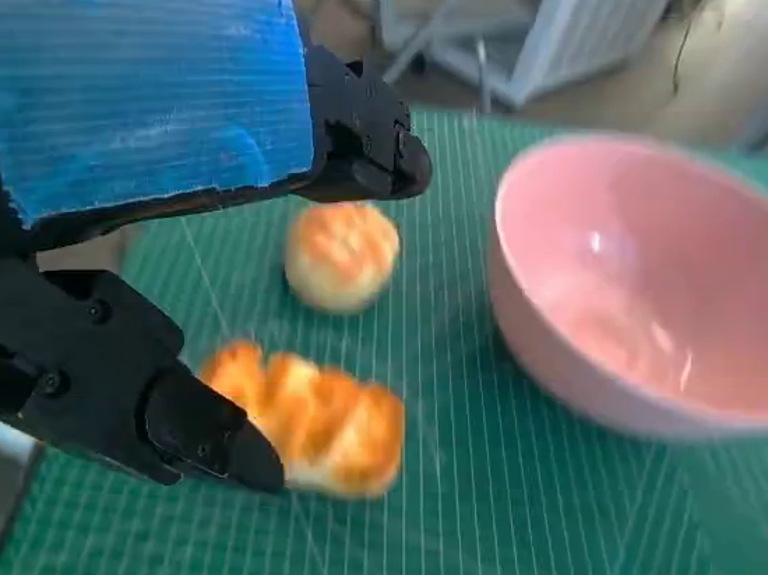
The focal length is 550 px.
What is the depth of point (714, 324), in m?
0.34
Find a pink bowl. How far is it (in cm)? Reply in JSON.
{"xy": [636, 292], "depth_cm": 37.5}
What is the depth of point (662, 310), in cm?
36.7
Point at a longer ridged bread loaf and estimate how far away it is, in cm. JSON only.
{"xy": [310, 416], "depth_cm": 26.7}
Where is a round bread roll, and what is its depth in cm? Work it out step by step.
Position in the image: (340, 253)
Edge pixels: (285, 258), (398, 258)
Size in the image = 398 - 285 = 113 px
Actual size ≈ 7.3 cm
Depth = focal length × actual size / size in the image = 550 × 7.3 / 113 = 35.5 cm
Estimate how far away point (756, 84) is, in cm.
173.2
